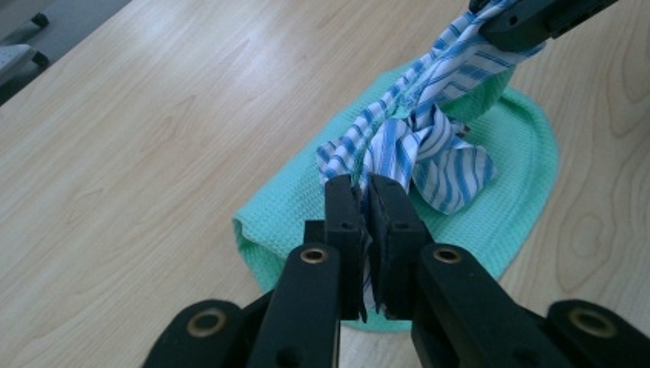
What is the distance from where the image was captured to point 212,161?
0.770 ft

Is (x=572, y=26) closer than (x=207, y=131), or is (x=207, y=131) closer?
(x=572, y=26)

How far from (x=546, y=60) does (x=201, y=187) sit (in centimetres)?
24.7

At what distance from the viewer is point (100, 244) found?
219mm

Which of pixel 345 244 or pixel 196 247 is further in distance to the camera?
pixel 196 247

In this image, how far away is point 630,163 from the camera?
17.7 cm

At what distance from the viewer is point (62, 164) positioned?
0.26 meters

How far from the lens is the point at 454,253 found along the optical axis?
0.07 m

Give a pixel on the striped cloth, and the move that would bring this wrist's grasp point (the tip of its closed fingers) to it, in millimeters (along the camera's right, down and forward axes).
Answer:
(411, 151), offset (16, -17, -13)

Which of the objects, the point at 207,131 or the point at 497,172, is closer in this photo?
the point at 497,172

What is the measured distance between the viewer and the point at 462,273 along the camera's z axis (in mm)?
61

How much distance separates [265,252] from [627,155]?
205 millimetres

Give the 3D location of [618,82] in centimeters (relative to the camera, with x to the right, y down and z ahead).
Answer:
(17.9, -6.2, 20.2)

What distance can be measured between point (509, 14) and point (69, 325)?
0.27 m

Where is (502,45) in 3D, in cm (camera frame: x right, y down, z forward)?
(7.0, -5.5, 13.0)

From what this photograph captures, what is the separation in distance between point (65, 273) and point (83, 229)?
0.101 ft

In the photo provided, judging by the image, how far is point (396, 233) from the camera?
0.231 feet

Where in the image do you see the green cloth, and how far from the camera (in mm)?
(506, 177), 184 mm

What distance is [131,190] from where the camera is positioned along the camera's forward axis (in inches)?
9.31
